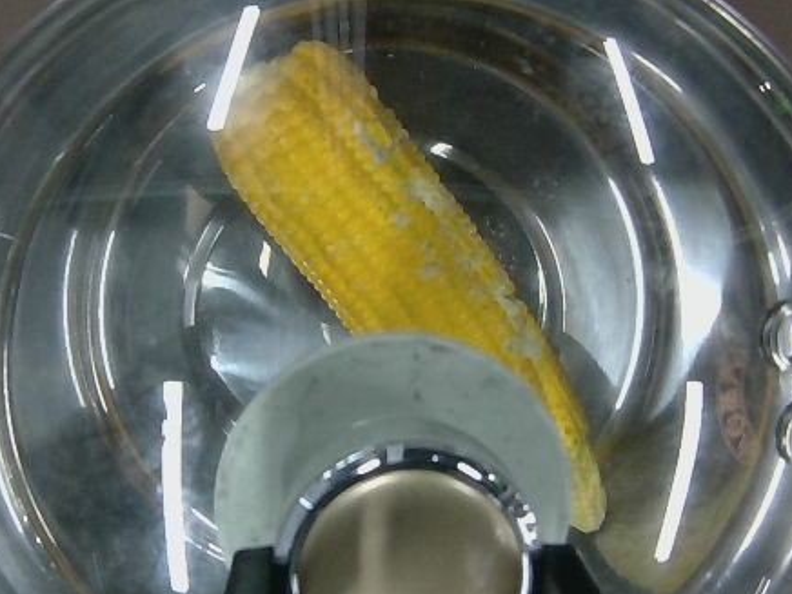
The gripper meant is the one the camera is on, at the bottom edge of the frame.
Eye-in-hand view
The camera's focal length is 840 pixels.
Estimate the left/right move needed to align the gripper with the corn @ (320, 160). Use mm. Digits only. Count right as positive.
-18

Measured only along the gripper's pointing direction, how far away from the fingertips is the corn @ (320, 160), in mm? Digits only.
80

